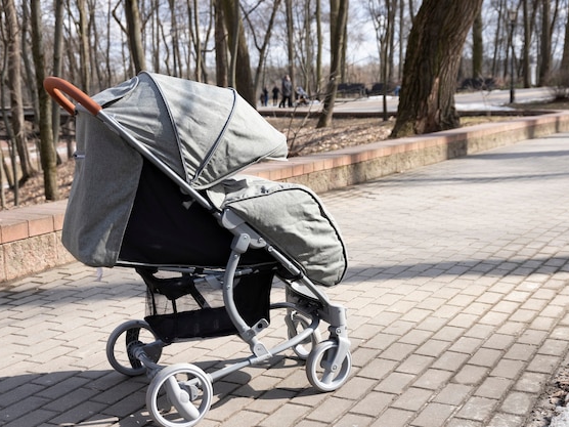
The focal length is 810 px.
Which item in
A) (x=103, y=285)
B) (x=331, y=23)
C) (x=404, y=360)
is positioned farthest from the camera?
(x=331, y=23)

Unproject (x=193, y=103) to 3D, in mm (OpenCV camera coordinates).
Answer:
(-380, -459, 3398)

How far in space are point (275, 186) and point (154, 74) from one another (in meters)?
0.71

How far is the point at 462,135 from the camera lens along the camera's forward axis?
14.0 metres

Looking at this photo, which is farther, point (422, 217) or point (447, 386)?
point (422, 217)

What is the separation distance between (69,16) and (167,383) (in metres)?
29.5

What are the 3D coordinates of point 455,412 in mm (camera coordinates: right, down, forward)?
(738, 855, 3496)

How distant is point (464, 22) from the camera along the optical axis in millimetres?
14118

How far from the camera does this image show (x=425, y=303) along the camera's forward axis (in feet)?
17.3

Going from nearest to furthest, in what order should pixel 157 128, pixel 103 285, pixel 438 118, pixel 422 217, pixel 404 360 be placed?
pixel 157 128 < pixel 404 360 < pixel 103 285 < pixel 422 217 < pixel 438 118

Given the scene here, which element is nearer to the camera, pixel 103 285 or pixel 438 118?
pixel 103 285

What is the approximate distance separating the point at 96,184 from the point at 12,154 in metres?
18.7

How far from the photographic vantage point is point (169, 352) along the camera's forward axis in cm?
439

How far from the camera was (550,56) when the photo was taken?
4483 cm

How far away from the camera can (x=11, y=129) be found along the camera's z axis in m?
24.8

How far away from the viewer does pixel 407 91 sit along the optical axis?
14.9 m

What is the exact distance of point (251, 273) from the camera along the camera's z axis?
3.62m

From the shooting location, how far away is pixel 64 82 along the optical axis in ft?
10.7

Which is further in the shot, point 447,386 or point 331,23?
point 331,23

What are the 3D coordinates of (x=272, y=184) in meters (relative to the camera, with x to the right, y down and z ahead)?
(-0.05, -0.13, 3.57)

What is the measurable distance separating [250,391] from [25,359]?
134 cm

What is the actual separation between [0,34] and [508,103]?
1820cm

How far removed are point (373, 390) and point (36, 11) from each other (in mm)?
9333
